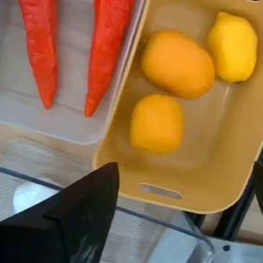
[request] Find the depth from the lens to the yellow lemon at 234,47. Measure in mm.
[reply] 229 mm
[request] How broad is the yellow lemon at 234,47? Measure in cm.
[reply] 4.7 cm
